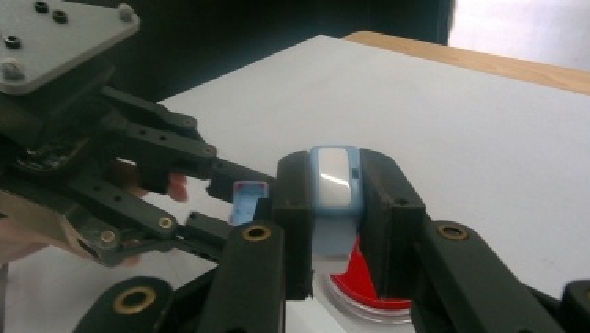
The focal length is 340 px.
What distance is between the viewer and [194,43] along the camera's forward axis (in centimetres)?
109.9

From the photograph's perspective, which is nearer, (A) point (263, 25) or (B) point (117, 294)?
(B) point (117, 294)

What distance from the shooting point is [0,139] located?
0.451ft

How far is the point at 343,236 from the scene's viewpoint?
94 mm

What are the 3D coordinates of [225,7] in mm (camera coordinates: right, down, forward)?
(-222, -513, 1089)

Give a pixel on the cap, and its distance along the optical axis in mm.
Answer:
(246, 203), 165 mm

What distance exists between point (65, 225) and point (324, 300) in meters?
0.142

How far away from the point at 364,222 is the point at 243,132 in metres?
0.307

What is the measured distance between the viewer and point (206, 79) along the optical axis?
1183 mm

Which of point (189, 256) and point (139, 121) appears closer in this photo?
point (139, 121)

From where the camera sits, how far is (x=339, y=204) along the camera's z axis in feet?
0.287

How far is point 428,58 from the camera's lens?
49.1 cm

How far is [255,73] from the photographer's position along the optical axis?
1.673ft

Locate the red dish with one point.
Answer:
(372, 285)

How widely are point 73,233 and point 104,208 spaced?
0.047 ft

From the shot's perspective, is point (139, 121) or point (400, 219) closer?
point (400, 219)

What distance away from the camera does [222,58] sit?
3.821 feet

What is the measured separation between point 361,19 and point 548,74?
1.076 meters

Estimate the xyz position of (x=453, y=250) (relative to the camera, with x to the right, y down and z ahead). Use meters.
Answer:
(0.030, 0.016, 0.064)
